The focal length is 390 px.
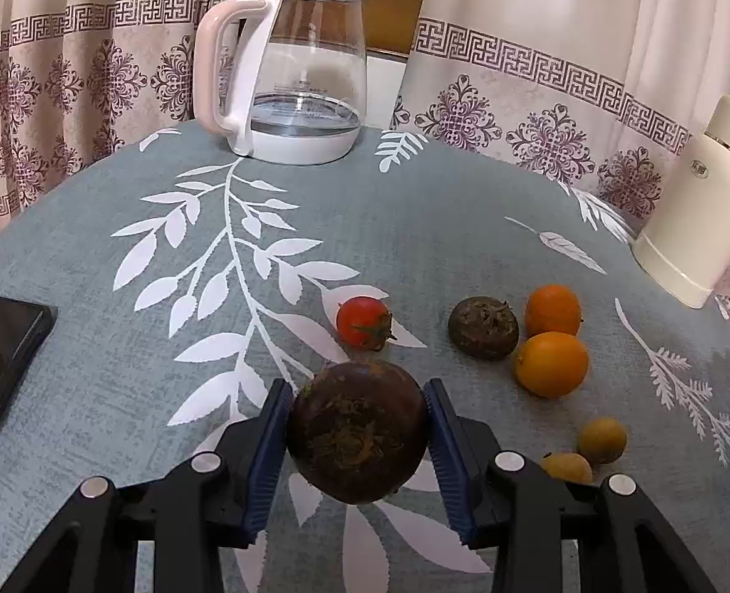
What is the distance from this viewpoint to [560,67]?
43.3 centimetres

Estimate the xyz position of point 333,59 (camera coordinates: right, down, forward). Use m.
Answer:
(-0.030, -0.232, 0.326)

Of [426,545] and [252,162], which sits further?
[252,162]

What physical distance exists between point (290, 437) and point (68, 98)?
2.232 ft

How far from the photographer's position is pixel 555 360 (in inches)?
7.06

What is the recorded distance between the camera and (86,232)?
208mm

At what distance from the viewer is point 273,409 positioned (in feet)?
0.34

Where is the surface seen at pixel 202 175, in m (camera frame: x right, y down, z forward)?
(-0.137, -0.103, 0.295)

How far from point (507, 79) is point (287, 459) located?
1.812ft

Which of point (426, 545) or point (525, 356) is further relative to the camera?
point (525, 356)

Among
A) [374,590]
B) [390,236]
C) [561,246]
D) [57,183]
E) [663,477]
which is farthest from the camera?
[57,183]

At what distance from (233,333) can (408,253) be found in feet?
0.45

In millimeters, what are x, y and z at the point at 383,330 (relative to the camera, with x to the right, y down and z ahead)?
(9, 16, 189)

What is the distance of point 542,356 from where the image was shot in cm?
18.2

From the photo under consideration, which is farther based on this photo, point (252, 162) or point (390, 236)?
point (252, 162)

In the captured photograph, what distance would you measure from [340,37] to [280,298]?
27.6 cm

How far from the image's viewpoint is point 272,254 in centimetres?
23.7

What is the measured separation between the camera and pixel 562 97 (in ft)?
1.50

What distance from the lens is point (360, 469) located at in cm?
9.8

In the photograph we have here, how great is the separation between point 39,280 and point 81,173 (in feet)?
0.45

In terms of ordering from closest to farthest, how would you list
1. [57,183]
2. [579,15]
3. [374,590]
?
1. [374,590]
2. [579,15]
3. [57,183]

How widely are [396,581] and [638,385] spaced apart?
208 millimetres

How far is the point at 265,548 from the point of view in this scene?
0.11m
